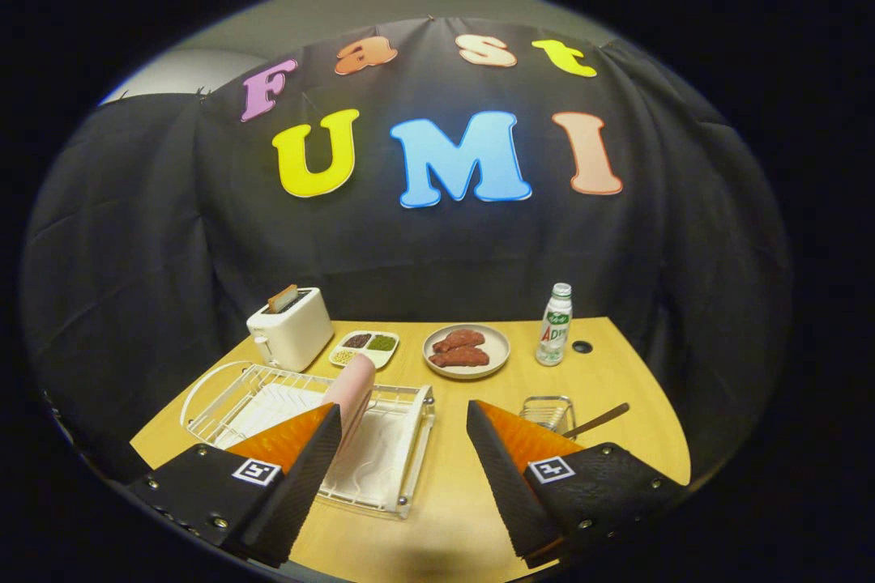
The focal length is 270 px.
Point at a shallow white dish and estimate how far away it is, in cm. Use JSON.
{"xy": [496, 342], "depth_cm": 55.9}
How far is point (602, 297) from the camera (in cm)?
65.9
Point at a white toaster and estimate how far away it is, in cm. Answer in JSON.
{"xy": [291, 333], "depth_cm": 53.4}
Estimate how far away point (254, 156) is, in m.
0.601
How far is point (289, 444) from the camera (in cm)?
8.8
